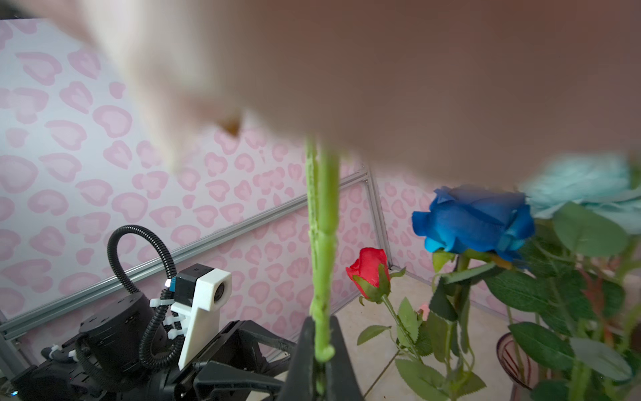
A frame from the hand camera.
I need to know which of the spot at x=65, y=251 and the spot at x=388, y=284 is farther from the camera. the spot at x=65, y=251
How far is the spot at x=228, y=202 from where the picture was taken? 67.5 cm
Depth to the spot at x=188, y=251, please. 61.3 cm
Based on this photo, what's the distance between the spot at x=228, y=202 and the spot at x=333, y=331? 65.5 cm
The spot at x=333, y=331 — depth? 8.3 cm
